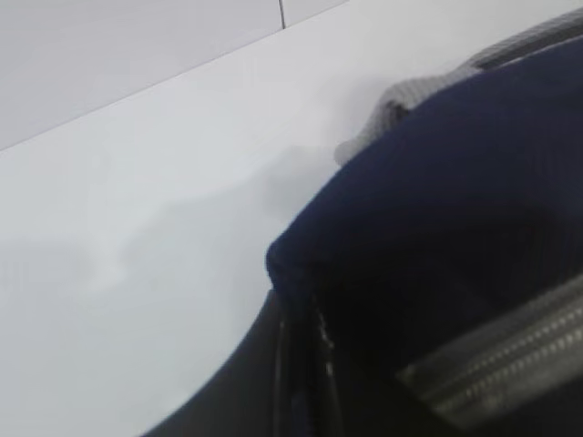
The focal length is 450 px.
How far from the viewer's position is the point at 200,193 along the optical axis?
1.199 ft

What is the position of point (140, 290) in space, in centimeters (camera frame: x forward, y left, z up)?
(31.3, 10.5, -6.0)

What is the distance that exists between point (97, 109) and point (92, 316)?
0.753 feet

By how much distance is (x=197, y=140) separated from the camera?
1.327 feet

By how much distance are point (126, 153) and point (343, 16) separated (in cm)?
27.8

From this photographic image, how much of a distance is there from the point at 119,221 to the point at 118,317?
81mm

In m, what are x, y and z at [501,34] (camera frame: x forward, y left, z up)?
(0.450, -0.208, 0.169)

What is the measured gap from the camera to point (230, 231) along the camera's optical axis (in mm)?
340

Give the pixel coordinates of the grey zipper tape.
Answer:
(510, 356)

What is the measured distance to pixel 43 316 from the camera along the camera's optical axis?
0.308 meters

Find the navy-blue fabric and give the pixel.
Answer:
(455, 209)

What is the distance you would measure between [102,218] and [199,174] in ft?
0.275

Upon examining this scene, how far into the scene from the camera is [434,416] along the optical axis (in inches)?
2.58

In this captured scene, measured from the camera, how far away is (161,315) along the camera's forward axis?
0.984 ft

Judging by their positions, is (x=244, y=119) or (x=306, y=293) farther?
(x=244, y=119)

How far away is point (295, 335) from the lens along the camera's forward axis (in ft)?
0.325

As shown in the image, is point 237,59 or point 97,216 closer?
point 97,216

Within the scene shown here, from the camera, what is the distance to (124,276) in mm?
321

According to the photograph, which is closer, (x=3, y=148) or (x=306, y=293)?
(x=306, y=293)
